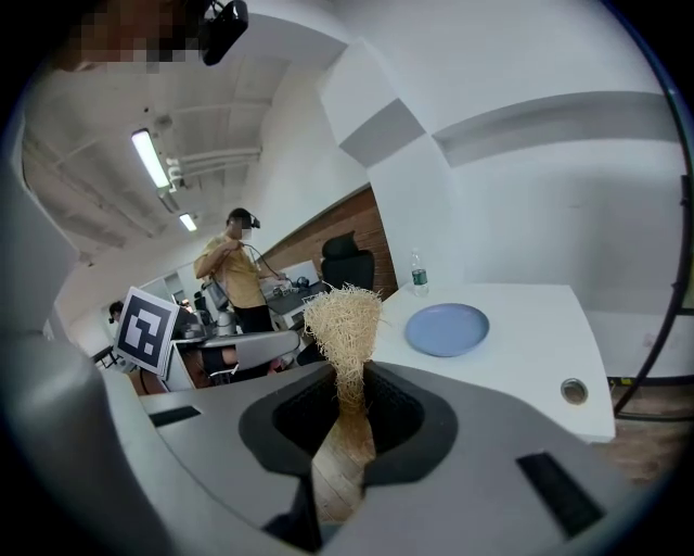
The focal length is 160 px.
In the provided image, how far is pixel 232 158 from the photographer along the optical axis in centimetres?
168.5

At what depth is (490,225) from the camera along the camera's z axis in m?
0.658

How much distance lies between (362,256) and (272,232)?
2025 millimetres

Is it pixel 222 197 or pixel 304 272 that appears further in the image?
pixel 222 197

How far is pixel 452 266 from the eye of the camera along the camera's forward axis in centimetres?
73.1

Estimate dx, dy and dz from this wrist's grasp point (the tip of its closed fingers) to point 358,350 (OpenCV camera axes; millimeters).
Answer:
(11, -10, -12)

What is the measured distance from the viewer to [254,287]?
1.158m

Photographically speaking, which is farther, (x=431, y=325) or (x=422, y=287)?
(x=422, y=287)

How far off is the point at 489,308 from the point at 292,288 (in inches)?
60.59

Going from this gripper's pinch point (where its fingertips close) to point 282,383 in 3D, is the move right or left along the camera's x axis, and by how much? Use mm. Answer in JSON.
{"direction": "left", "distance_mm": 26}

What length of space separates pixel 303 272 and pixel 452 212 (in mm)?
1391

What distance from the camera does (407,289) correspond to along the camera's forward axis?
862mm

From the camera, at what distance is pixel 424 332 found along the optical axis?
465mm

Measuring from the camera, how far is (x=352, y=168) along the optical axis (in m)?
1.015

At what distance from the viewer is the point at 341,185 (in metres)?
1.144

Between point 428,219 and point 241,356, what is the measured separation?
0.856 m

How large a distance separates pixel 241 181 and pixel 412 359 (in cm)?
407.8

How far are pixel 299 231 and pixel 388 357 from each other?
201.4 centimetres

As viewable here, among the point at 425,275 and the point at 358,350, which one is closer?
the point at 358,350

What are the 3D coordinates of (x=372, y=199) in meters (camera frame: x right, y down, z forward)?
(0.161, -0.597, 1.154)

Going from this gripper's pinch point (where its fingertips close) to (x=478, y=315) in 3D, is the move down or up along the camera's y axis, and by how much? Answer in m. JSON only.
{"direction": "down", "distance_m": 0.058}

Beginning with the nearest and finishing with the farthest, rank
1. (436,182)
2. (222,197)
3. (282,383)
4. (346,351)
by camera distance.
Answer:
(282,383)
(346,351)
(436,182)
(222,197)

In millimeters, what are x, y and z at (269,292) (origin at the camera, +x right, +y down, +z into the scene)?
(-895, 152, 1686)

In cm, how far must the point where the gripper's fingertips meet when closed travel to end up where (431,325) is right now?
47.4

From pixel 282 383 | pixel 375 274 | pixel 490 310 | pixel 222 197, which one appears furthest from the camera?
pixel 222 197

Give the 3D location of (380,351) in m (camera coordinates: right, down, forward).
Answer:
(0.089, 0.223, 0.476)

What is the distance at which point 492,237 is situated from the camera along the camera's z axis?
0.670m
